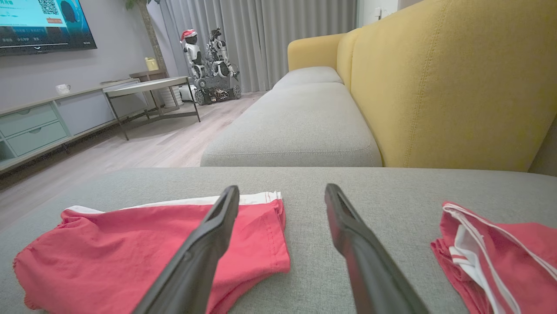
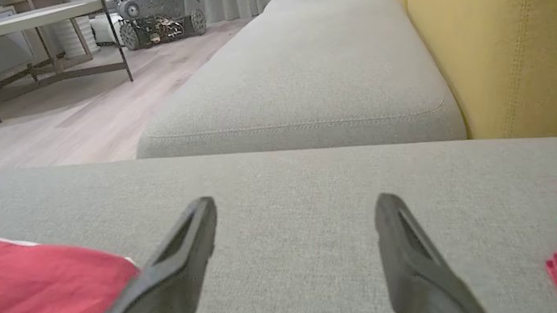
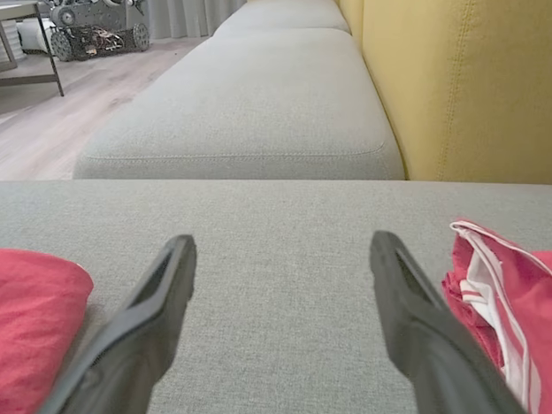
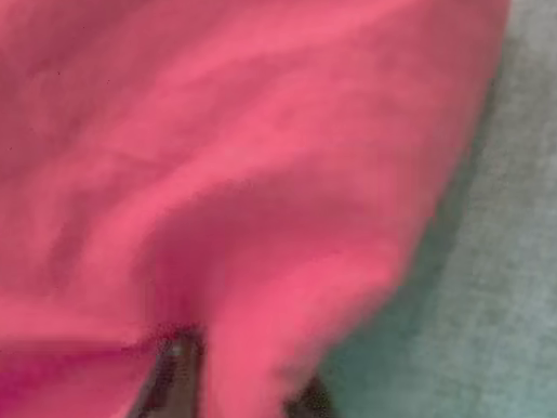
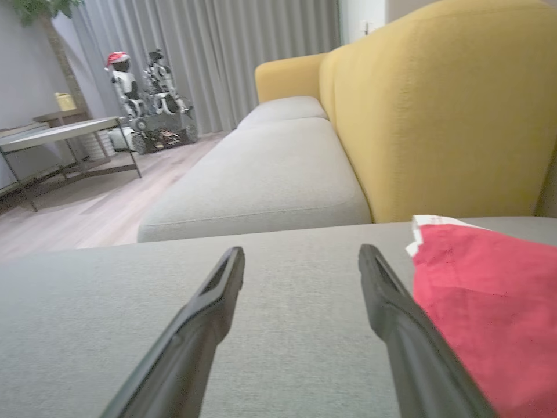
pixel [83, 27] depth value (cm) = 348
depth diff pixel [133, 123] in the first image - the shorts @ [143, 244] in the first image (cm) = 247
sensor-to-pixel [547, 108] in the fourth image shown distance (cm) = 10
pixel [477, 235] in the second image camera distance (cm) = 27
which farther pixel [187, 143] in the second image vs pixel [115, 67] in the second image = pixel [115, 67] in the second image
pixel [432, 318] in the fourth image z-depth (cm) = 9
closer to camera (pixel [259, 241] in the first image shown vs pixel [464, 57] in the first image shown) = pixel [259, 241] in the first image shown
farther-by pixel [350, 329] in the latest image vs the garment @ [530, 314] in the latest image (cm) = 10
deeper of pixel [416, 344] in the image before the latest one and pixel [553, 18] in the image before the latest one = pixel [553, 18] in the image before the latest one
